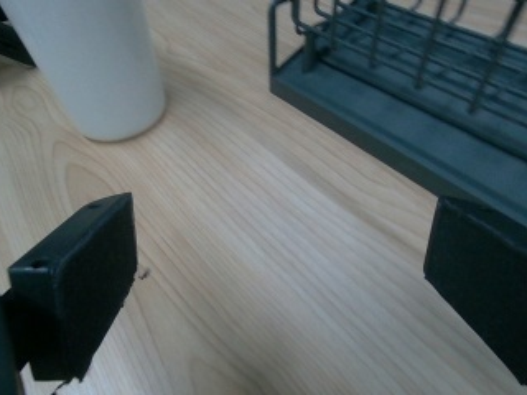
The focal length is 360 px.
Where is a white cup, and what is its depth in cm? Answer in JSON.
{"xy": [86, 37], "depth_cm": 18.1}
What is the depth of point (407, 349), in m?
0.138
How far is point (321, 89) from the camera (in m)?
0.229
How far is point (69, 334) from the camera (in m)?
0.064
